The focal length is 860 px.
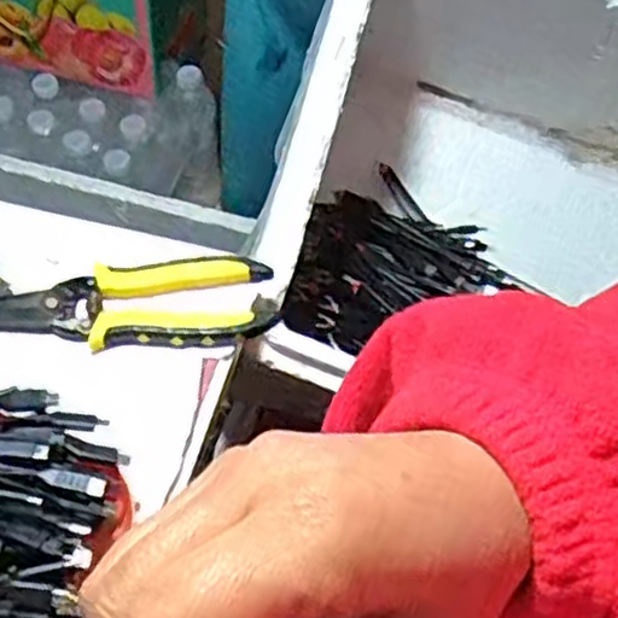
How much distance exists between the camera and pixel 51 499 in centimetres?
37.2

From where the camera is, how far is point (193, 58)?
106.7 centimetres

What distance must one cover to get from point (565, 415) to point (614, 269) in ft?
2.00

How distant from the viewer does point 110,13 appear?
922 mm

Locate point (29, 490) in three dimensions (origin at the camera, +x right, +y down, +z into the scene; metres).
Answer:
(-0.122, 0.079, 0.371)

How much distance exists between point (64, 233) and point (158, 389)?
12.8 centimetres

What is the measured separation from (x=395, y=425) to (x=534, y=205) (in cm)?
58.8

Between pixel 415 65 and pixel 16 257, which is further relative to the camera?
pixel 415 65

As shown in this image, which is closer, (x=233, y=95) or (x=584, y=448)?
(x=584, y=448)

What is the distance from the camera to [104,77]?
3.282 feet

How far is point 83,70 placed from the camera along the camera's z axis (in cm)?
99.9

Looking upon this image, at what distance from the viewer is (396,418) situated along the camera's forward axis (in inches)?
10.42

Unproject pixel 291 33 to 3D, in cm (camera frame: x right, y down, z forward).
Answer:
(-1.6, -25.2, 77.9)

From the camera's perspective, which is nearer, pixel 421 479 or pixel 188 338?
pixel 421 479

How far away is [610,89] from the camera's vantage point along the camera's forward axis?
0.72 meters

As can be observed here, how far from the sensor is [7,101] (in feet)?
3.30

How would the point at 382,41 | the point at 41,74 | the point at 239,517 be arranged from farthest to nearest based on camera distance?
the point at 41,74 → the point at 382,41 → the point at 239,517

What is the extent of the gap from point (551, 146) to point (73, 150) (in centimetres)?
51.9

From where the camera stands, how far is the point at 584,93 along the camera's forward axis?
2.394 ft

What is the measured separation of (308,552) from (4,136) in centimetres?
91.1

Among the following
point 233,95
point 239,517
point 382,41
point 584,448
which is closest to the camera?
point 239,517

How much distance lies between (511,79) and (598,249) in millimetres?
181

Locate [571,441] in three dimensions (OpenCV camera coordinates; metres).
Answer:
(0.069, 0.035, 0.236)
